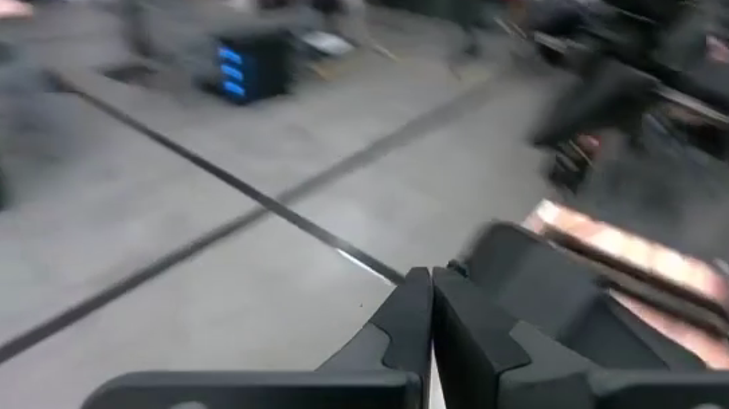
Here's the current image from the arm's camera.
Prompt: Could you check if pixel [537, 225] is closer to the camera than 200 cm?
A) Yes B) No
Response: A

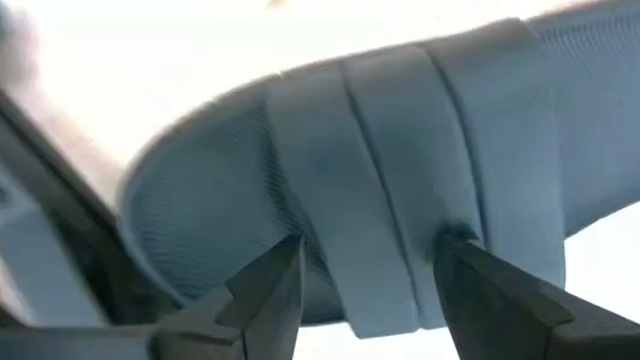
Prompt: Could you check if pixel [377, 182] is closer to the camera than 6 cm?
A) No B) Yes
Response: A

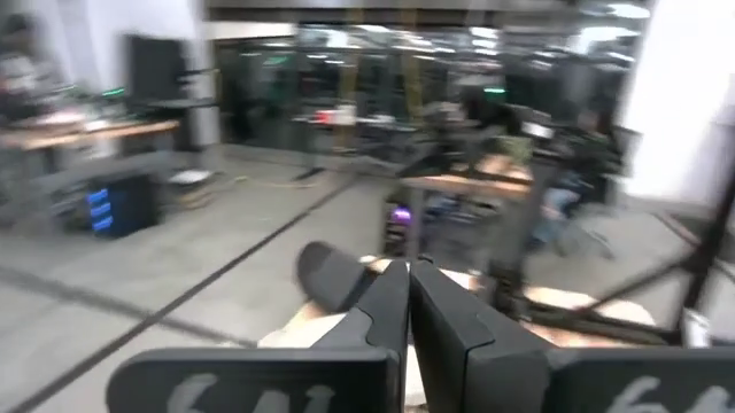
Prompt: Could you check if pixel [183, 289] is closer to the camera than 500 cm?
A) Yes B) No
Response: A

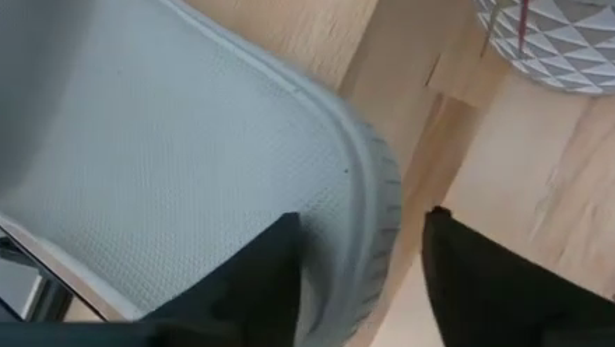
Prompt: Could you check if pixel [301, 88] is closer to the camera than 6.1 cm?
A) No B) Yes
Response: A

